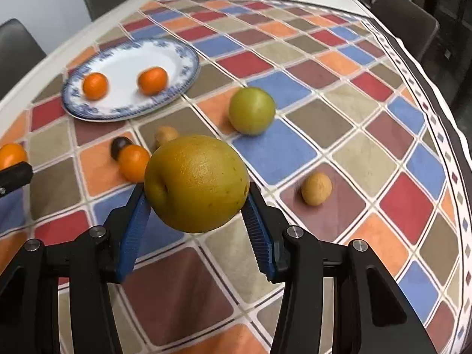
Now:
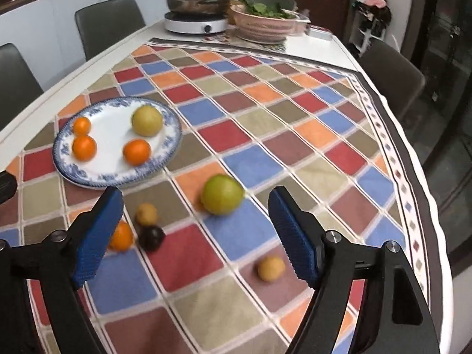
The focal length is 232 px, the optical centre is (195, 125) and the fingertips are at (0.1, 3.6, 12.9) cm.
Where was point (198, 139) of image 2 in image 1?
[218, 68]
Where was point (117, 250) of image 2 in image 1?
[133, 181]
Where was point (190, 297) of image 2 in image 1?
[225, 232]
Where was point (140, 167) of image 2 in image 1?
[157, 95]
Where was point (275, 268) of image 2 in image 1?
[323, 186]
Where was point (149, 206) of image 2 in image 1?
[169, 129]
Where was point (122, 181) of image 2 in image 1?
[138, 110]
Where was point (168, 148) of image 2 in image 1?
[186, 76]
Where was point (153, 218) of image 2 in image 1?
[175, 140]
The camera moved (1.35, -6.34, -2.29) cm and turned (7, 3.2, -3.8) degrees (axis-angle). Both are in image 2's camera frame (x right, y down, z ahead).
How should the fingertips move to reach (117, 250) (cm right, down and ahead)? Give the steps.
In image 1: (133, 181)
Lens distortion: too large to triangulate
Depth ≈ 22.3 cm
Right of the camera ≈ -8.8 cm
Down from the camera ≈ 14.1 cm
From the fingertips = (right, down, depth) - fingertips = (-8.8, 14.1, 22.3) - (0.1, 3.6, 12.9) = (-8.9, 10.5, 9.4) cm
If I closed now, would that point be between the fingertips? no
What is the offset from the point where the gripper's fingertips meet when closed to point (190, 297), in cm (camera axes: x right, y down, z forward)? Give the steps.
In image 1: (225, 232)
Lens distortion: too large to triangulate
Depth ≈ 18.6 cm
Right of the camera ≈ -0.5 cm
Down from the camera ≈ 17.2 cm
From the fingertips = (right, down, depth) - fingertips = (-0.5, 17.2, 18.6) - (0.1, 3.6, 12.9) = (-0.6, 13.6, 5.7) cm
If I closed now, would that point be between the fingertips? no
